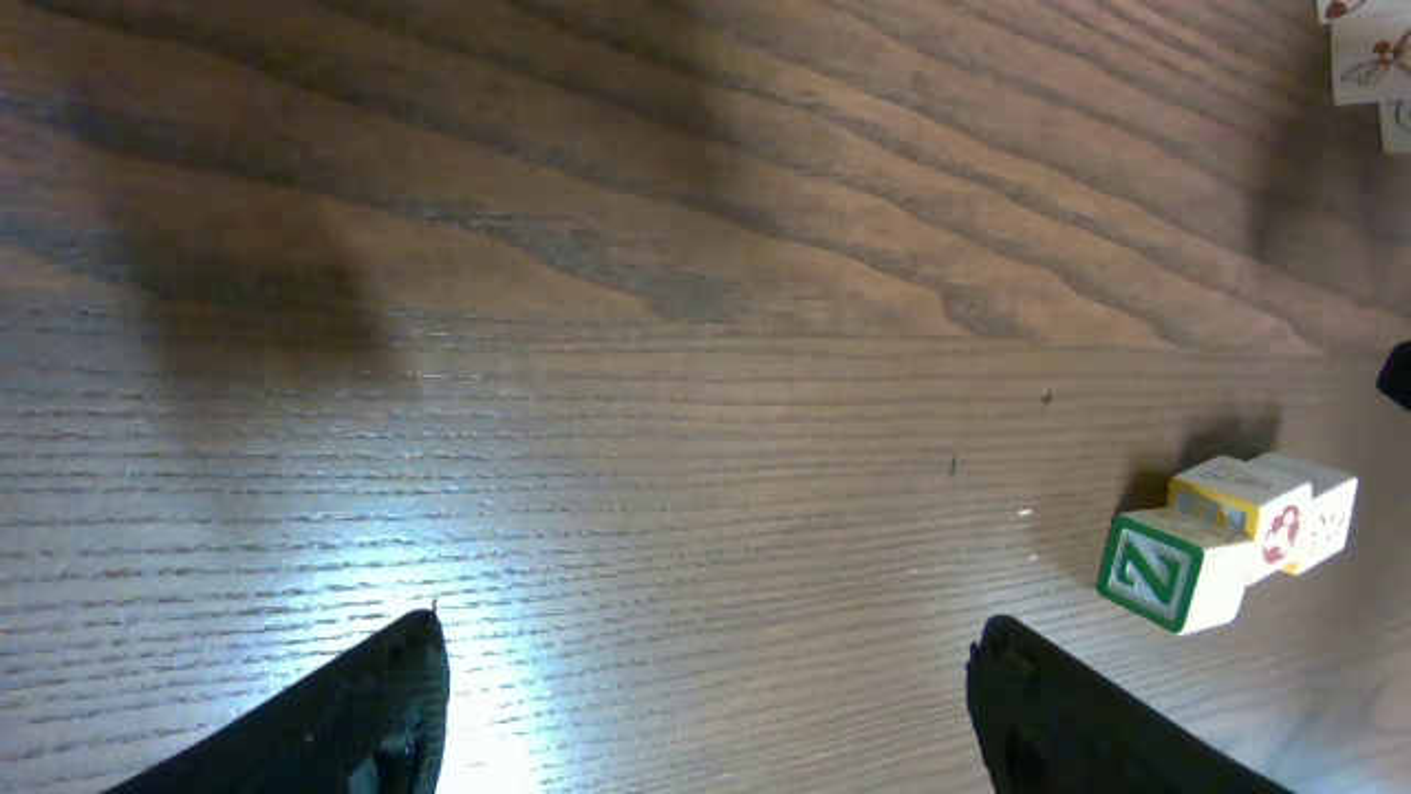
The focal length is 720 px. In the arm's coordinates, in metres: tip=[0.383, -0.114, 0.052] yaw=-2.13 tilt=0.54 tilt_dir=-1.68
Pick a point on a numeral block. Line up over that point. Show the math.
Numeral block: at (1334, 484)
Spot straight below the gripper: (563, 499)
Error right in the image ≈ 0.263 m
Error up in the image ≈ -0.028 m (measured in the arm's xy plane; from this camera angle, the point appears above the landing spot)
Image right, in the arm's axes = (cos(yaw), sin(yaw)) = (cos(-2.13), sin(-2.13)) = (-0.531, -0.848)
Image up, in the arm's axes = (-sin(yaw), cos(yaw)) = (0.848, -0.531)
Move = error right * image right + error up * image up = 0.263 * (-0.531, -0.848) + (-0.028) * (0.848, -0.531) = (-0.163, -0.208) m
Goal = tip + move = (0.383, -0.114) + (-0.163, -0.208) = (0.220, -0.322) m
Length of the move = sqrt((-0.163)^2 + (-0.208)^2) = 0.264 m
Already lined up (within 0.02 m)? 0.264 >= 0.02, so no
